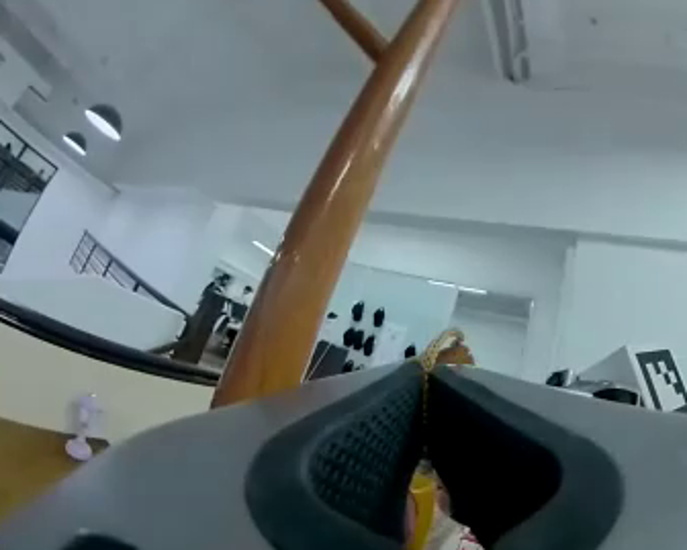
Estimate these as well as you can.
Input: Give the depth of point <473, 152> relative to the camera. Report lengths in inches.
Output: Somewhere near 71 inches.
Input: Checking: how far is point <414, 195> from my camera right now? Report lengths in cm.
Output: Maybe 195 centimeters.
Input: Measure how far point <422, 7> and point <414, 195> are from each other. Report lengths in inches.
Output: Approximately 73 inches.
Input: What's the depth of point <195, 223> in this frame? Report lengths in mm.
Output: Looks like 3820 millimeters.
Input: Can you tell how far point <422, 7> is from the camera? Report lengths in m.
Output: Roughly 0.17 meters.
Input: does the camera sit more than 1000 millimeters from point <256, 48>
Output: yes
